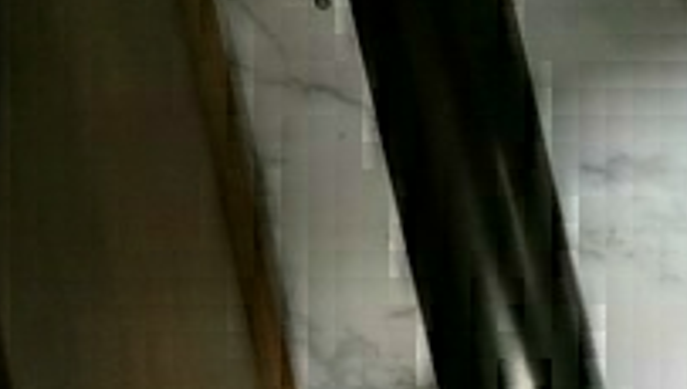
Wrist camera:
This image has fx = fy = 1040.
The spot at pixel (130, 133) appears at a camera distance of 161 mm.
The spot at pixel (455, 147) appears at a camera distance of 132 mm.
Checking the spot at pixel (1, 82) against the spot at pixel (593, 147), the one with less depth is the spot at pixel (1, 82).
